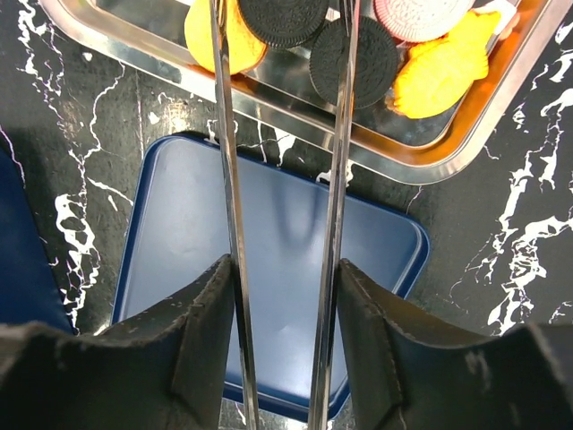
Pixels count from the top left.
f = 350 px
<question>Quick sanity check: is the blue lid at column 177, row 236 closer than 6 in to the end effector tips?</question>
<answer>yes</answer>
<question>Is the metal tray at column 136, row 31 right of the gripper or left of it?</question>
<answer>left</answer>
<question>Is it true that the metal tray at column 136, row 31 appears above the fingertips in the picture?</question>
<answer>yes</answer>
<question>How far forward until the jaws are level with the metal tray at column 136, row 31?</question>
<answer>4.8 in</answer>
